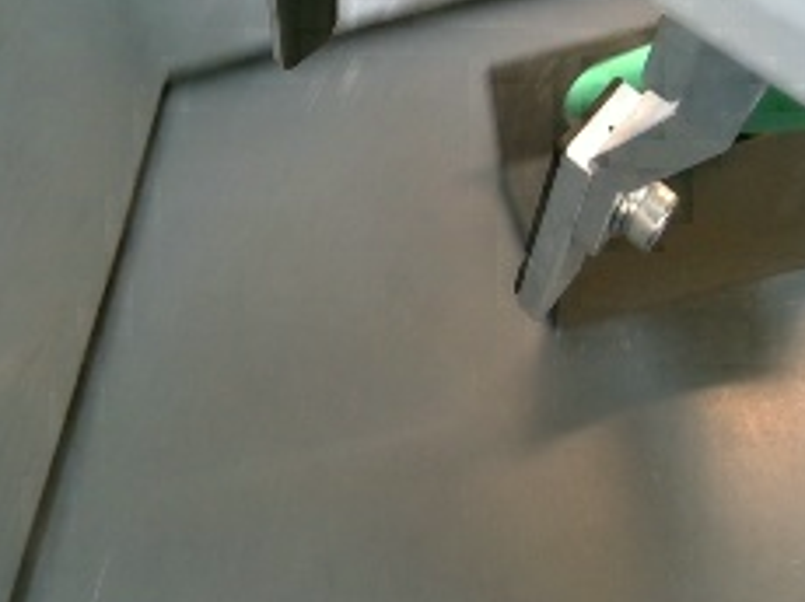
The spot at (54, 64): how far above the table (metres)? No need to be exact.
about 0.05 m
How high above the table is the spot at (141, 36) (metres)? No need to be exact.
about 0.03 m
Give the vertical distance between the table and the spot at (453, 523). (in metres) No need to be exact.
about 0.00 m
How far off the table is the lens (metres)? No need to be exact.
about 0.18 m
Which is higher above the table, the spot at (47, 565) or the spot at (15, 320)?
the spot at (15, 320)
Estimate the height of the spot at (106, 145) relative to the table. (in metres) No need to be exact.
about 0.02 m
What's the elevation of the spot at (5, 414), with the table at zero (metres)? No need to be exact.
about 0.02 m
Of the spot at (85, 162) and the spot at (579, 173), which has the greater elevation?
the spot at (579, 173)
